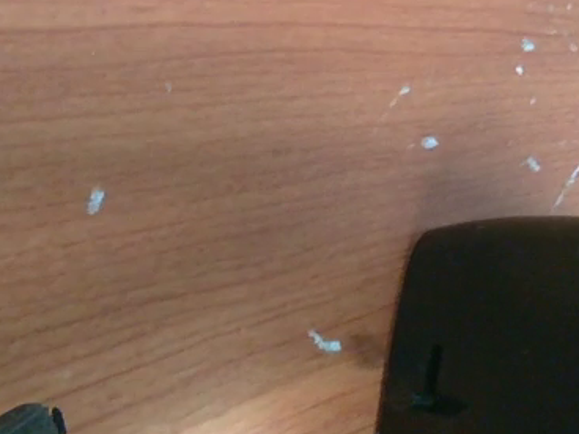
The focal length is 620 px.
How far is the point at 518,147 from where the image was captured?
212 mm

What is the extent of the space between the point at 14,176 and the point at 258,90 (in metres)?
0.06

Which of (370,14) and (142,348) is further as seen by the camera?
(370,14)

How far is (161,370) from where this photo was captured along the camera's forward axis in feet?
0.47

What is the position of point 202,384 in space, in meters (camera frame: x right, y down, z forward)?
(-0.020, 0.040, 0.148)

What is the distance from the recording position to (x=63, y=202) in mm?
140

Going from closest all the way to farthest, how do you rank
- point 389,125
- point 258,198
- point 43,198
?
point 43,198 → point 258,198 → point 389,125

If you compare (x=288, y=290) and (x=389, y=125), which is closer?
(x=288, y=290)

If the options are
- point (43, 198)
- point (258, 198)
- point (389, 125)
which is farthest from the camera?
point (389, 125)

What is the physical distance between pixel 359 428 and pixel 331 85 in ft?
0.32

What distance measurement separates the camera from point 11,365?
130mm

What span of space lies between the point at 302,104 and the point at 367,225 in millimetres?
39

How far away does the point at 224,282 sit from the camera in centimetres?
15.4

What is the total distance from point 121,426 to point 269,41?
105mm

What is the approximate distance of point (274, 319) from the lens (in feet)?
0.52

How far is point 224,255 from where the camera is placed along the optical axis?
0.509ft

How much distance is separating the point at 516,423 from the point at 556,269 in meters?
0.04

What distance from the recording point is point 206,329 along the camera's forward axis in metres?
0.15

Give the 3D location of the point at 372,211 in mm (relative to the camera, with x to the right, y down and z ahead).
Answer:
(24, -2, 178)

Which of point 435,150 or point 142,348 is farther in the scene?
point 435,150

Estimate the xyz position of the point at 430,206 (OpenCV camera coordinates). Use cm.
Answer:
(4.4, -0.3, 18.9)

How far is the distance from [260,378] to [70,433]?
0.04m

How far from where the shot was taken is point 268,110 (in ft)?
0.55
